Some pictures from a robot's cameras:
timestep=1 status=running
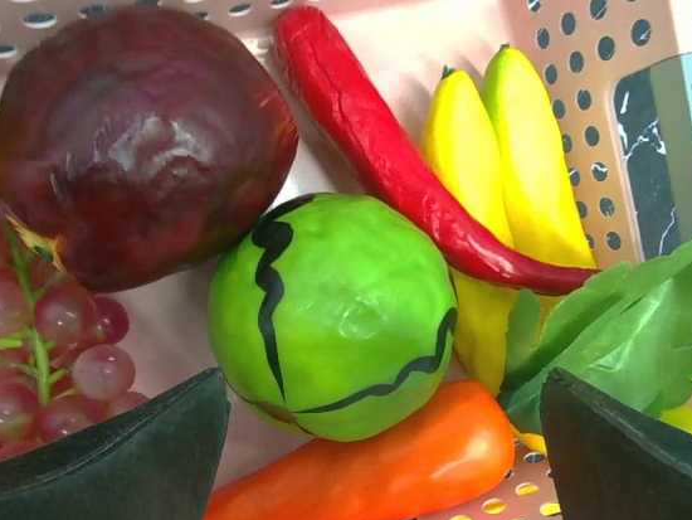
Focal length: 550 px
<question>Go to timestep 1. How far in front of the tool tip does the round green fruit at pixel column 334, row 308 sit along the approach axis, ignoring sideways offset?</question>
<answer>0.5 inches</answer>
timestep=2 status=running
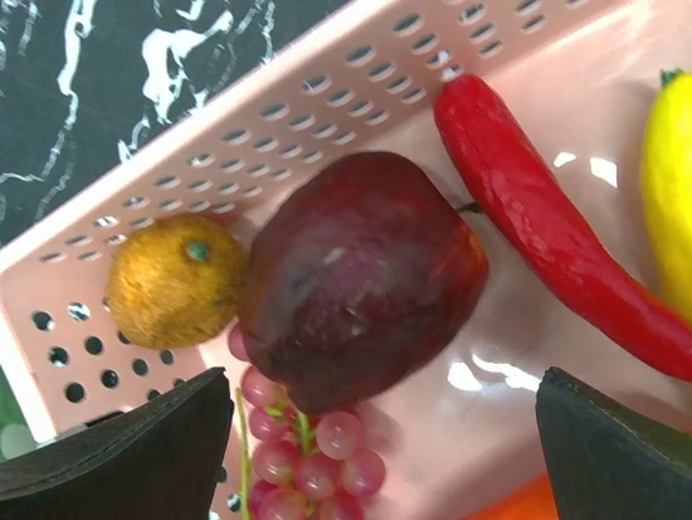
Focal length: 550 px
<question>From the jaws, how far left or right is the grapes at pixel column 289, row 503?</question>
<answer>left: 1.4 inches</answer>
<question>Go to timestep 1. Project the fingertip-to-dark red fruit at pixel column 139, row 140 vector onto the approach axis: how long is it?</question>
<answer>1.4 inches</answer>
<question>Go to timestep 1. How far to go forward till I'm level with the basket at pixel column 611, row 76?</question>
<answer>4.5 inches</answer>
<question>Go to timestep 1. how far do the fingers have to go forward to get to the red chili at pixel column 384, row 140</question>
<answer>3.2 inches</answer>
